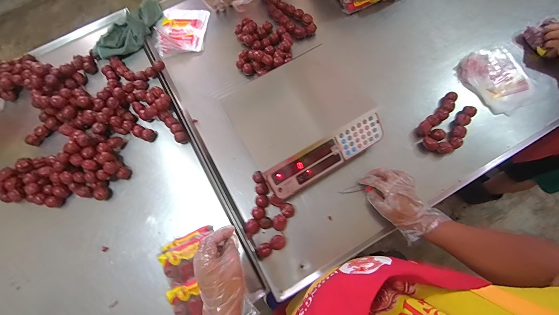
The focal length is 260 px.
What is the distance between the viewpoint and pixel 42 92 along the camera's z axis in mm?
795

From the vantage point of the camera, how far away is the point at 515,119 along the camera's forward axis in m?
0.802

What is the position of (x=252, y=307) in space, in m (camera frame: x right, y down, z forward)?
(-0.049, 0.265, 0.453)

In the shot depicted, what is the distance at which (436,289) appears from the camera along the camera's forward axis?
11.70 inches

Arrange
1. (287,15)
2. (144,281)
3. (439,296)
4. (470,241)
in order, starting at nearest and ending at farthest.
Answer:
1. (439,296)
2. (470,241)
3. (144,281)
4. (287,15)

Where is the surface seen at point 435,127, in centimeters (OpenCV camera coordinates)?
(45.7, -8.8, 74.9)

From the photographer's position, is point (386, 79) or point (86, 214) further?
point (386, 79)

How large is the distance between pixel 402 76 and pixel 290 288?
846 millimetres

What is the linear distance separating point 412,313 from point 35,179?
0.954m

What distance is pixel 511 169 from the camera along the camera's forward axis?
1122mm

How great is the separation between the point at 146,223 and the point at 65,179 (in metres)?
0.253

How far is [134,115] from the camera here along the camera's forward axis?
0.802 m

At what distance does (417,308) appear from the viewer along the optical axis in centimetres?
27.5

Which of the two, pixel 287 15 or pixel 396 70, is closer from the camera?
pixel 287 15

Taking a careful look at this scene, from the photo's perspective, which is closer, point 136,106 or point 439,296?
point 439,296

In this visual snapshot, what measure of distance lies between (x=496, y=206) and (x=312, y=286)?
1.506 metres

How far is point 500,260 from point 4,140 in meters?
1.695

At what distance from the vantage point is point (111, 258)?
678 mm

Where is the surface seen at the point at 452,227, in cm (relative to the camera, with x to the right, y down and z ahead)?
(36.9, 15.0, 54.6)

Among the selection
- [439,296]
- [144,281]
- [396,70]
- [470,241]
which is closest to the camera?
[439,296]

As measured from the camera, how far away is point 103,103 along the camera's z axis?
0.767m

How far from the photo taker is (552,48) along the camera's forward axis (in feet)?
2.565

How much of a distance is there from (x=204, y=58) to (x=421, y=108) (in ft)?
2.665
